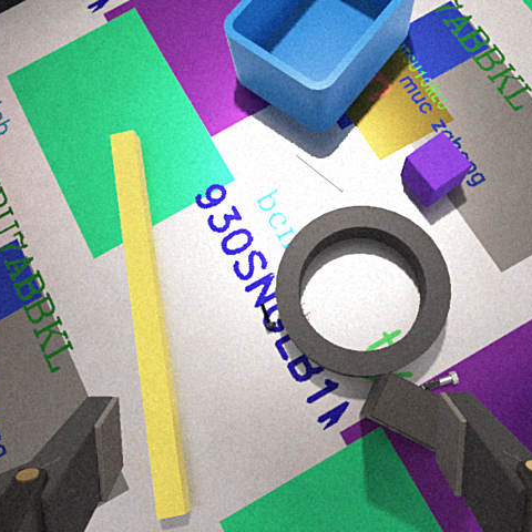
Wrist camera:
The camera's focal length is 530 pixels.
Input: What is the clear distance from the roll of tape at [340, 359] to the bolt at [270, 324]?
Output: Roughly 0.4 centimetres.
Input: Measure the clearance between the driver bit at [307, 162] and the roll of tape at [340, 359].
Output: Roughly 1.9 centimetres.
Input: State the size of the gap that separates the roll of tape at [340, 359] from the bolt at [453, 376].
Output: Roughly 1.4 centimetres.
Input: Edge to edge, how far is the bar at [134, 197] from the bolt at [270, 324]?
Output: Roughly 6.3 centimetres.
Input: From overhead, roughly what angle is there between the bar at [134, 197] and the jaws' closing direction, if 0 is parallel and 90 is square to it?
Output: Roughly 80 degrees.
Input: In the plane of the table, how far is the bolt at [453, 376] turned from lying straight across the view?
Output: Roughly 17 degrees.
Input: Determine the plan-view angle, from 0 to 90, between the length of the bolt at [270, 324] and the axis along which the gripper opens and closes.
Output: Roughly 68 degrees.
